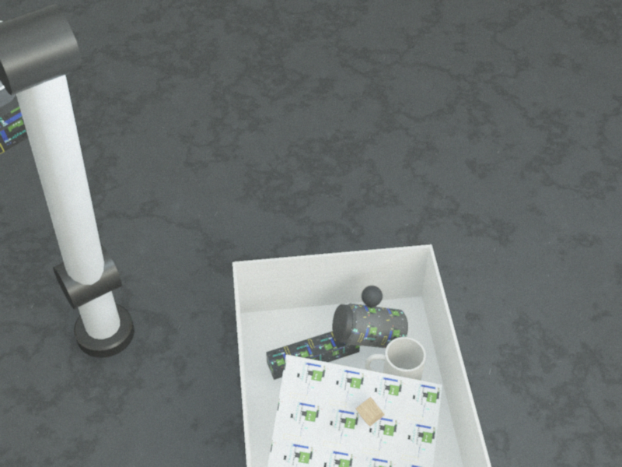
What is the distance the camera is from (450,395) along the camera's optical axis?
5.432 ft

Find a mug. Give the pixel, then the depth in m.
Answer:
(401, 358), 1.706 m

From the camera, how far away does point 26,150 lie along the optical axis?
215.4cm

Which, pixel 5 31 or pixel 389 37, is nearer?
pixel 5 31

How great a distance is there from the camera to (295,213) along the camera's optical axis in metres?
2.017

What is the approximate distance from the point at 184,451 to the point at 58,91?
758mm

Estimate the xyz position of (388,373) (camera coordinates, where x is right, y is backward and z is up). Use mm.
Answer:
(148, -1645, -268)

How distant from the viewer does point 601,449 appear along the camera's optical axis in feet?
5.335

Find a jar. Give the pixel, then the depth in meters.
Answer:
(368, 325), 1.670 meters

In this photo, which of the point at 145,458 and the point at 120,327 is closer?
the point at 145,458

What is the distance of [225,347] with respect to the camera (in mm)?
1774

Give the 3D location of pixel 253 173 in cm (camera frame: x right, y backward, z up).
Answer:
(-14.1, -210.2, 14.5)

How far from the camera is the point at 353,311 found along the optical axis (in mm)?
1674

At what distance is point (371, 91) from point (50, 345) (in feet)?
3.505

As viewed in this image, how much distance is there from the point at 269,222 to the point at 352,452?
0.646m

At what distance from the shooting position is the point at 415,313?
182.7cm

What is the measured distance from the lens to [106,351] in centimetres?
173.7

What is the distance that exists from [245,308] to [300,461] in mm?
407

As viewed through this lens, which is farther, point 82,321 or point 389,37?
point 389,37
